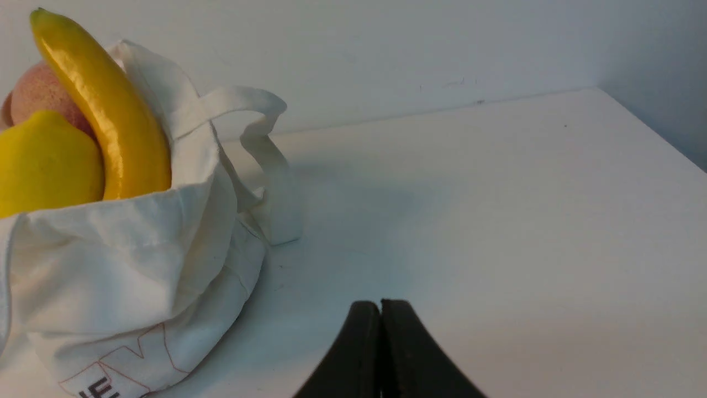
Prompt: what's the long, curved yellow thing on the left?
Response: it looks like a banana, possibly a fake one.

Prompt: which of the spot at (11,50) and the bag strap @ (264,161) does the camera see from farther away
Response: I'd go with the spot at (11,50).

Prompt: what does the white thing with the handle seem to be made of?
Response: soft fabric, like cotton canvas

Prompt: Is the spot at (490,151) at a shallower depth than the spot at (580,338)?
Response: no

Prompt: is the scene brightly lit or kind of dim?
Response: it's kind of dim, with soft, muted light across the scene.

